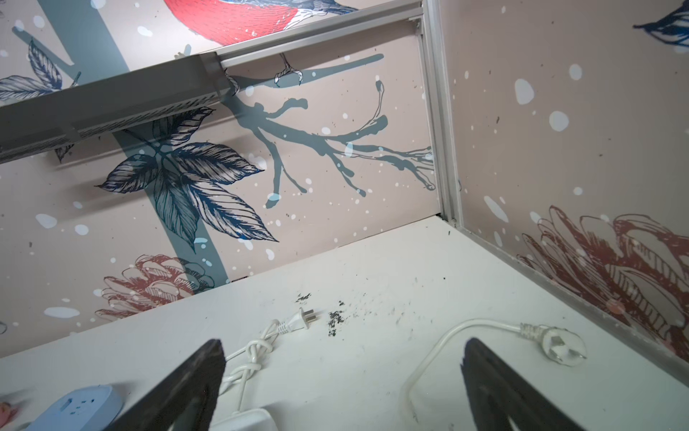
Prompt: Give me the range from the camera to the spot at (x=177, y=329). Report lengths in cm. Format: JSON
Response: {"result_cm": 45.7}

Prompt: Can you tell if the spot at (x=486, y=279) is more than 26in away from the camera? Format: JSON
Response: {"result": false}

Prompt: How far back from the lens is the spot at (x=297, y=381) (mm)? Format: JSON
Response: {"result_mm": 297}

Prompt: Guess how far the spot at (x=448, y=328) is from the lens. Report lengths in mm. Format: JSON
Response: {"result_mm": 307}

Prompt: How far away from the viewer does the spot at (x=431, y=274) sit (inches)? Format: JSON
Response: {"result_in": 15.9}

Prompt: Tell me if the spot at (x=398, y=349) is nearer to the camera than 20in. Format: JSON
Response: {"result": true}

